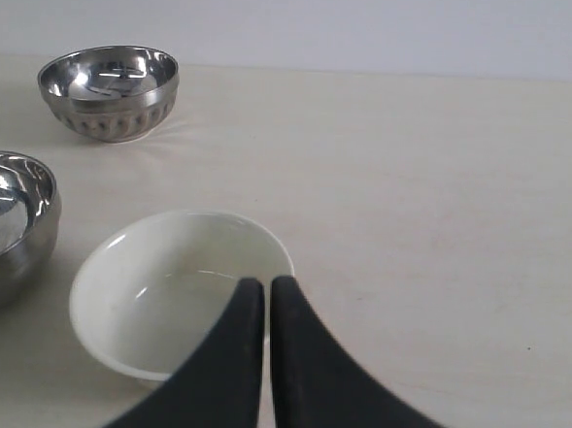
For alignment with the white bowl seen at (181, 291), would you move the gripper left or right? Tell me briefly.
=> Hmm, left.
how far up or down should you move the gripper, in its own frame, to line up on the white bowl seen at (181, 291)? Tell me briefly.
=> Move the gripper 12.1 cm down.
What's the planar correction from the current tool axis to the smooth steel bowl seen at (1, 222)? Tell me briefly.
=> Move the gripper 19.5 cm left and 7.9 cm down.
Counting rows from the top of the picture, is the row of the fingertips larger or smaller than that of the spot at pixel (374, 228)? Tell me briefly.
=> The row number is larger for the fingertips.
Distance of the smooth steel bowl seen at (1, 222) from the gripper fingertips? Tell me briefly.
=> I'd put it at 30.7 cm.
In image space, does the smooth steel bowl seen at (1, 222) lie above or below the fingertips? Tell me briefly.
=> In the image, the smooth steel bowl seen at (1, 222) is above the fingertips.
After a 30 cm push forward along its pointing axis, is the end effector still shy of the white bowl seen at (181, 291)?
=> No
